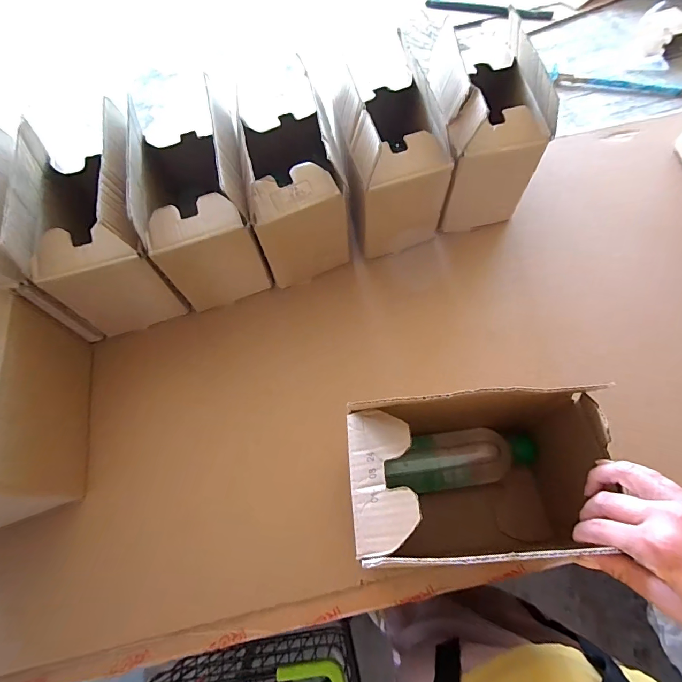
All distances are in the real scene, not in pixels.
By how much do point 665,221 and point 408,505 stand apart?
67.0cm

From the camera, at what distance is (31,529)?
0.50m

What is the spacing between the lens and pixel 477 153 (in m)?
0.50

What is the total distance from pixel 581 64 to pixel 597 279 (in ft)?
7.09

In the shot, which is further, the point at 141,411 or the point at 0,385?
the point at 141,411

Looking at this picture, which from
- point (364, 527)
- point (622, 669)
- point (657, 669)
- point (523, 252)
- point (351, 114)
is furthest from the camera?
point (657, 669)

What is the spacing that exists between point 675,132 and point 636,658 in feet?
4.18

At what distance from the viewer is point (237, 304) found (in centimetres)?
63.0

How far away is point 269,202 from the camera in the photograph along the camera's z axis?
1.597ft

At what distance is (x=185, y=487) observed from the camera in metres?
0.58

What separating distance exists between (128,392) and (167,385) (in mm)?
54

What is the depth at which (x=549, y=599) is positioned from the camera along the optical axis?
3.420 feet

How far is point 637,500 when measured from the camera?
0.25m

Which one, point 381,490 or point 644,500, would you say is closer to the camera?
point 644,500

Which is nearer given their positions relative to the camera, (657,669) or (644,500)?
(644,500)

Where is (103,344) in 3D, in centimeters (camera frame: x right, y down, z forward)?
(-36.9, 0.4, 58.6)

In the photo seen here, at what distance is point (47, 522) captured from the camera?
1.661 ft

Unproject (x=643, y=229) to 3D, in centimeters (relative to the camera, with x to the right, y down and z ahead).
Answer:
(50.3, -18.6, 60.2)

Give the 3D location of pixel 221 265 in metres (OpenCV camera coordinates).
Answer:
(-0.183, -0.117, 0.574)

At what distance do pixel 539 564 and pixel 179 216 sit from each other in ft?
2.04

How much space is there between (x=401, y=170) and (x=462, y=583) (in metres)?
0.53

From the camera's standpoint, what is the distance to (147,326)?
60.7 cm

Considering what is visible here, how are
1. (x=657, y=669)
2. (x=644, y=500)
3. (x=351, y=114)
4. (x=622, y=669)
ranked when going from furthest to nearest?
1. (x=657, y=669)
2. (x=351, y=114)
3. (x=622, y=669)
4. (x=644, y=500)
